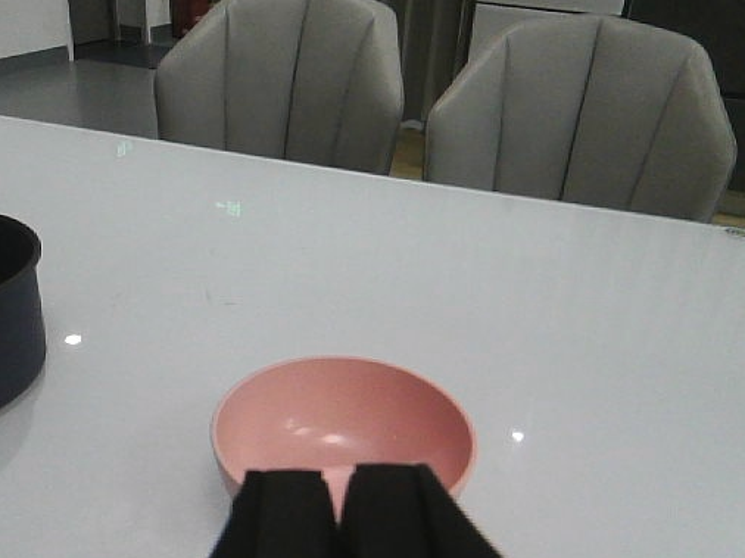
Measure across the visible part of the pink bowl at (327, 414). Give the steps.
True size ~ 13.1 cm
Edges: (216, 454), (461, 411)
Size in the image = sqrt((461 - 216)**2 + (454 - 411)**2) = 249 px
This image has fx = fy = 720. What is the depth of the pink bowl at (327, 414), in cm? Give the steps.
Depth = focal length * true size / size in the image = 720 * 13.1 / 249 = 37.9 cm
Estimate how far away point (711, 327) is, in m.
0.614
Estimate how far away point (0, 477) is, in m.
0.405
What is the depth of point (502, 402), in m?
0.499
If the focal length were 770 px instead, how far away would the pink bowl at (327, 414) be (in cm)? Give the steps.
Depth = focal length * true size / size in the image = 770 * 13.1 / 249 = 40.5 cm
